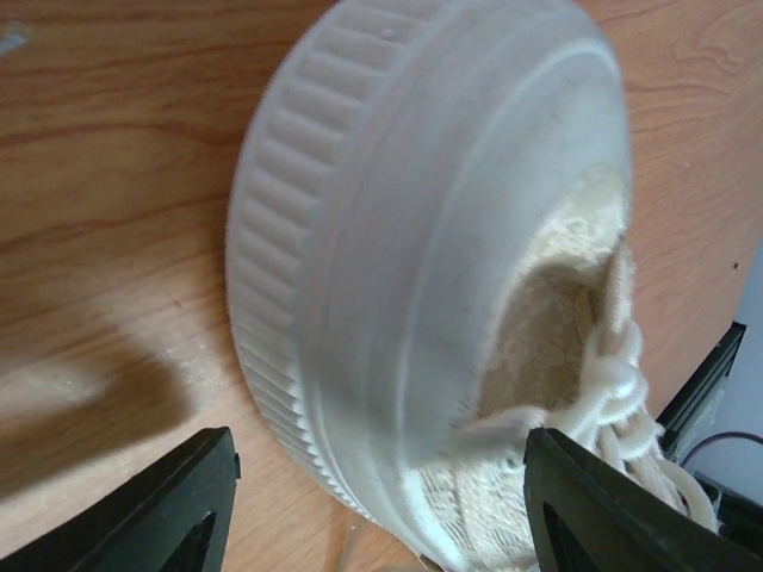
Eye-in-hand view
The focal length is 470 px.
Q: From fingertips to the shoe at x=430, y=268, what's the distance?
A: Around 0.046 m.
